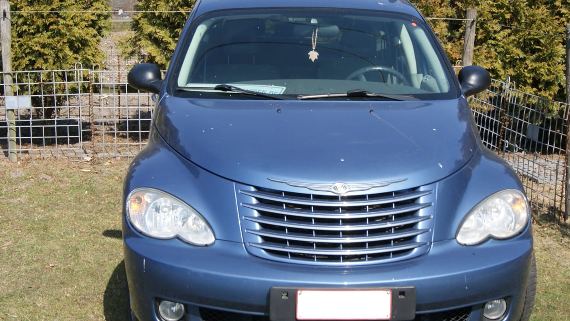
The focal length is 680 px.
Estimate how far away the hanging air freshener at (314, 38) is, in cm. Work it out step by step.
Edge pixels: (313, 18), (313, 62)
Actual size ≈ 28.1 cm
Size in pixels = 62 - 18 = 44 px
Distance from the camera = focal length × actual size / size in pixels = 680 × 28.1 / 44 = 434.3 cm
